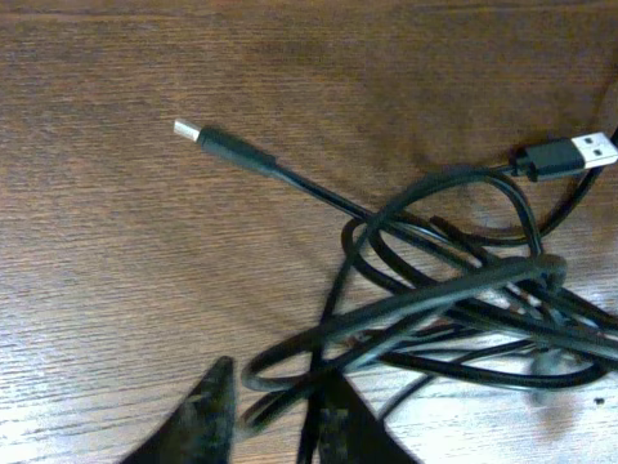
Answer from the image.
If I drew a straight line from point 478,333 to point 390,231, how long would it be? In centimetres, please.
About 6.3 centimetres.

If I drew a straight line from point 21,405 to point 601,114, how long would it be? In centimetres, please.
About 25.3 centimetres.

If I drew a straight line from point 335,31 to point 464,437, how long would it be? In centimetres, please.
About 18.8 centimetres.

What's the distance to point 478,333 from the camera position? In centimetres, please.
Maybe 18.2 centimetres.

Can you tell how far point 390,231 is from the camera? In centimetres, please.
That's 16.2 centimetres.

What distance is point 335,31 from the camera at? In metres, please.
About 0.138 metres.

